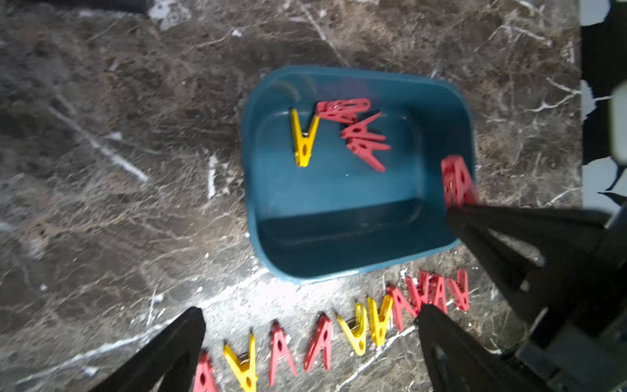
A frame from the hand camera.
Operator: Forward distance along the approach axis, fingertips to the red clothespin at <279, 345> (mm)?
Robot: 77 mm
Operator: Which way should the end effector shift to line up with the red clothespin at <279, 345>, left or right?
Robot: Left
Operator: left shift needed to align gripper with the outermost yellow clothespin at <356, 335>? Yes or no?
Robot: No
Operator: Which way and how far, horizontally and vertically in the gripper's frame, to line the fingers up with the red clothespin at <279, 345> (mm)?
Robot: Left 30 mm; down 155 mm
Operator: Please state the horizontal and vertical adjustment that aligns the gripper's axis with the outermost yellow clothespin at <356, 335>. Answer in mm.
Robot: Right 57 mm; down 174 mm
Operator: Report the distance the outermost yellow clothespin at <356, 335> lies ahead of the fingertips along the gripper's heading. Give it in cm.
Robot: 9.8 cm
